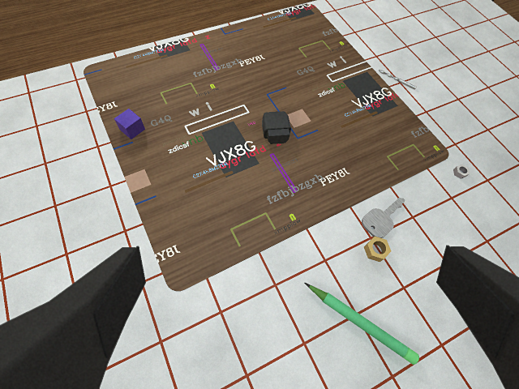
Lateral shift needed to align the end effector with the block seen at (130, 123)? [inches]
5.7 in left.
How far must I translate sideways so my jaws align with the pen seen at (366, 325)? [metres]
0.076 m right.
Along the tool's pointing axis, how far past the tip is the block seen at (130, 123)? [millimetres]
232 mm.
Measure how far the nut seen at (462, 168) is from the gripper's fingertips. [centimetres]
31.5 cm.
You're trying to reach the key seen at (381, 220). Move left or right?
Right.
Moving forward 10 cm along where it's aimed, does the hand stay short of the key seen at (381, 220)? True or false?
True.
